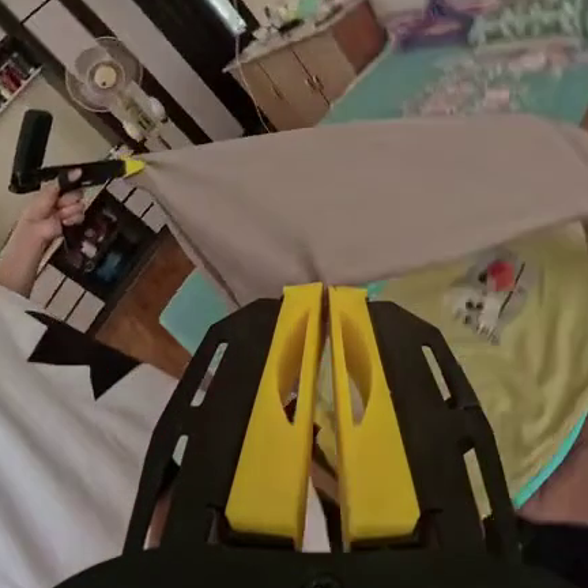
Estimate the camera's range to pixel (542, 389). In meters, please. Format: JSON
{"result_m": 0.53}
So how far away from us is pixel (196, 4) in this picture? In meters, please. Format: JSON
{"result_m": 2.70}
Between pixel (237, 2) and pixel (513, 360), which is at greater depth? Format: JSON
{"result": "pixel (237, 2)"}
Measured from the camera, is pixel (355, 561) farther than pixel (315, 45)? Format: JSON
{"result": false}
